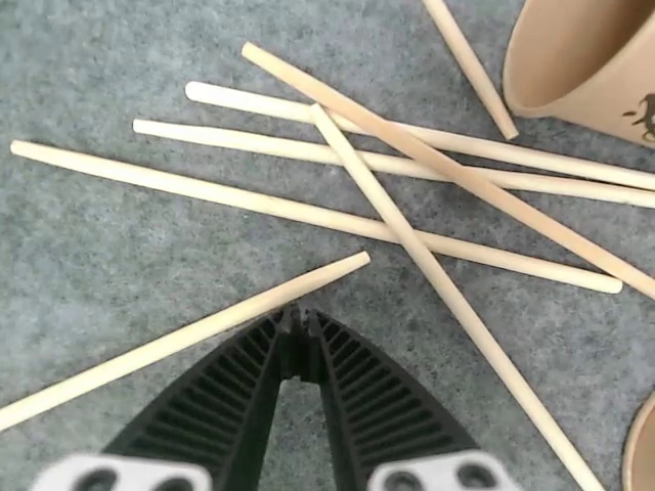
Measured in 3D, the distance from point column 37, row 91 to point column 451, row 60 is 138 mm.
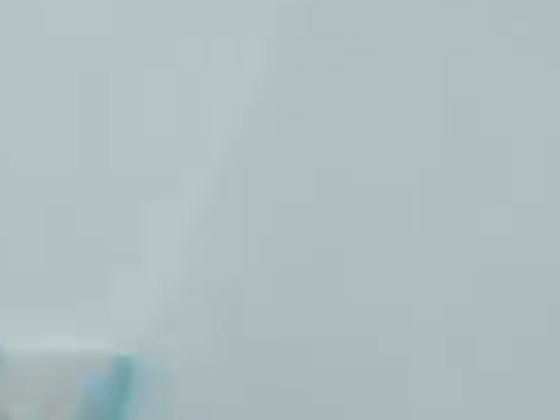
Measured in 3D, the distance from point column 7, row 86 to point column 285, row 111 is 215 mm.
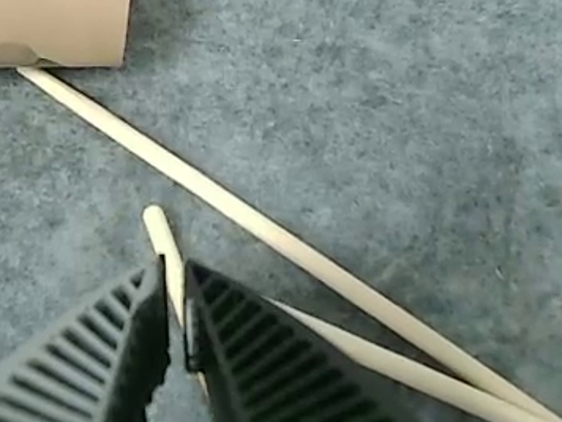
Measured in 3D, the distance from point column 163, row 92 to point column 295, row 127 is 32 mm.
